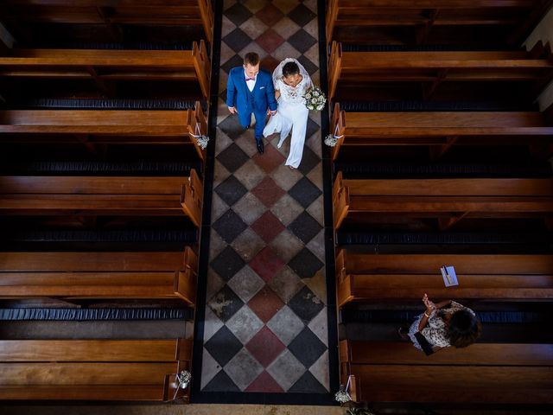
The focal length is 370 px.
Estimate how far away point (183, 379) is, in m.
2.902
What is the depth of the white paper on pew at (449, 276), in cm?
295.3
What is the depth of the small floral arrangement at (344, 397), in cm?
287.5
